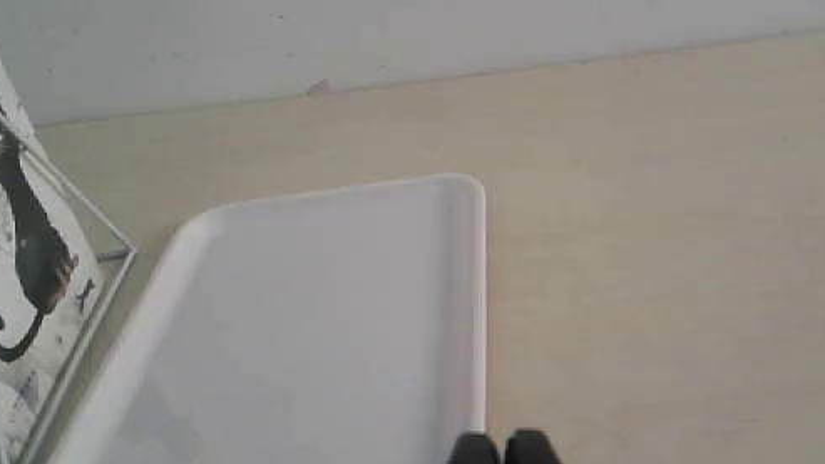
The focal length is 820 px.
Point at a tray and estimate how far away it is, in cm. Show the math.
Location: (288, 386)
Endpoints: (90, 388), (484, 345)
Span in the image = sqrt((484 - 90)**2 + (388 - 345)**2) = 396 px
True span ~ 19.7 cm
Distance from the camera = focal length * true span / span in the image = 820 * 19.7 / 396 = 40.8 cm
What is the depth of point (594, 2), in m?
0.631
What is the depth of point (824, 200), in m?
0.458
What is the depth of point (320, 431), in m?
0.368
